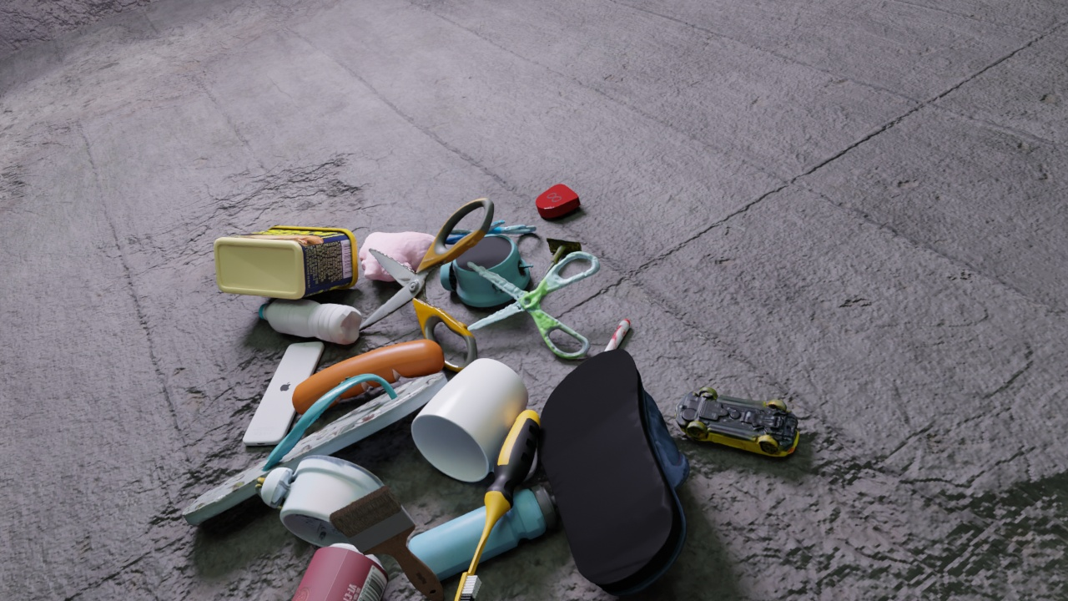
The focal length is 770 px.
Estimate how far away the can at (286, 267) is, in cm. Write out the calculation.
Opposite edges: (214, 260), (358, 260)
Real size ≈ 17.5 cm
Size in the image = 358 - 214 = 144 px
Depth = focal length * real size / size in the image = 770 * 17.5 / 144 = 93.6 cm
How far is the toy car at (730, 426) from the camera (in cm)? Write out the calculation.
Opposite edges: (676, 410), (798, 432)
Real size ≈ 10.8 cm
Size in the image = sqrt((798 - 676)^2 + (432 - 410)^2) = 124 px
Depth = focal length * real size / size in the image = 770 * 10.8 / 124 = 67.1 cm
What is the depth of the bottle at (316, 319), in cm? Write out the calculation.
Opposite edges: (259, 309), (360, 328)
Real size ≈ 12.0 cm
Size in the image = sqrt((360 - 259)^2 + (328 - 309)^2) = 103 px
Depth = focal length * real size / size in the image = 770 * 12.0 / 103 = 89.7 cm
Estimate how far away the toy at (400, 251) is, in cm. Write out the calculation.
Opposite edges: (358, 253), (427, 250)
Real size ≈ 8.6 cm
Size in the image = sqrt((427 - 358)^2 + (253 - 250)^2) = 69 px
Depth = focal length * real size / size in the image = 770 * 8.6 / 69 = 96.0 cm
